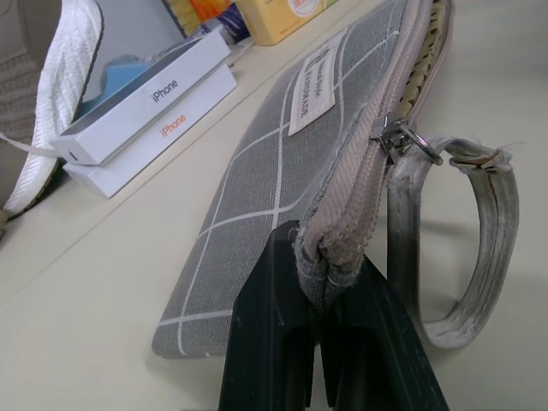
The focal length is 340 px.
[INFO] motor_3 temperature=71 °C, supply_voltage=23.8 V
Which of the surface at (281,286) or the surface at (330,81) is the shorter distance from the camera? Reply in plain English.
The surface at (281,286) is closer to the camera.
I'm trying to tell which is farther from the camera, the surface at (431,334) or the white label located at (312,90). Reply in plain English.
That would be the white label located at (312,90).
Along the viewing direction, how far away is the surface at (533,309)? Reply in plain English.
0.083 meters, roughly.
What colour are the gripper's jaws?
Black
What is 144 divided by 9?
144 divided by 9 is 16.
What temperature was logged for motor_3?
The logged temperature for motor_3 was 71 °C.
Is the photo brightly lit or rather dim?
Rather dim
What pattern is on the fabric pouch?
A grid of thin white lines
